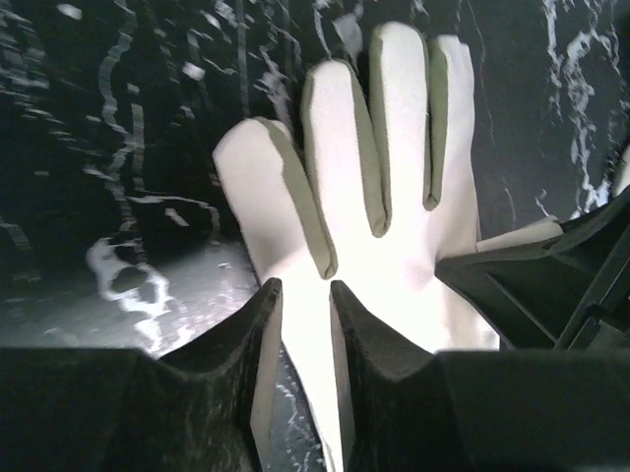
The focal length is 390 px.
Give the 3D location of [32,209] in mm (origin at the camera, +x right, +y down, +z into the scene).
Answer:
(-111, -12, 155)

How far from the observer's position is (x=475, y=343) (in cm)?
26.6

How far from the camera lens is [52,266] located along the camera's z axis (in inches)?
6.37

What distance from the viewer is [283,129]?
17.2 cm

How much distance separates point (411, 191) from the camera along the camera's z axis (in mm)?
212

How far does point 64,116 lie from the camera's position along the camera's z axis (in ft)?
0.502

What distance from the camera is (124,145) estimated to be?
0.536 feet

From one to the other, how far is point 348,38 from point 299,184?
8.3 cm

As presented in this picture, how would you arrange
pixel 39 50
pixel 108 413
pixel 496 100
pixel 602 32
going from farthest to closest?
pixel 602 32
pixel 496 100
pixel 39 50
pixel 108 413

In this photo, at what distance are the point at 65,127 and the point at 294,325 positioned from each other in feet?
0.443

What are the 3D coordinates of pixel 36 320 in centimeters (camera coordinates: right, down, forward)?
(-11.6, 3.5, 16.3)

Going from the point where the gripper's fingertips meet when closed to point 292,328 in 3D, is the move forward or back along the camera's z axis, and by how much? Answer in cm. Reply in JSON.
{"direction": "forward", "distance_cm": 4.9}

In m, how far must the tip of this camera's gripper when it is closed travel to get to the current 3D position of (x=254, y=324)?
0.055

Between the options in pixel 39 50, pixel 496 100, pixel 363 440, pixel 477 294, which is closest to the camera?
pixel 363 440

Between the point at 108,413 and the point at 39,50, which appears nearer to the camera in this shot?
the point at 108,413

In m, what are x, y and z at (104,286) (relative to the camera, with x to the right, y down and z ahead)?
(-0.090, 0.021, 0.171)

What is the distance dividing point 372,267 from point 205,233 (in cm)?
9.1

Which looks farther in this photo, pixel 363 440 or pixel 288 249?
pixel 288 249

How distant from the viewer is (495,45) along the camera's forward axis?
0.750 ft

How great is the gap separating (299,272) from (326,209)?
33 millimetres

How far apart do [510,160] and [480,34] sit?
0.080 meters

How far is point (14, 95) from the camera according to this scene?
0.477 ft

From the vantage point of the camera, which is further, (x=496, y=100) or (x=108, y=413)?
(x=496, y=100)

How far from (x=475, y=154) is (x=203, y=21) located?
0.565 ft

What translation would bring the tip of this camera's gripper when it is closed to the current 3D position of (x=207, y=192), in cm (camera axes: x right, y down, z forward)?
(-4.6, -4.1, 3.1)

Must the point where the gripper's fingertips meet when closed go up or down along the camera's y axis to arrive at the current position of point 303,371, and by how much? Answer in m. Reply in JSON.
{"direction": "down", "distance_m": 0.054}

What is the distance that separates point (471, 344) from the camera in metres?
0.264
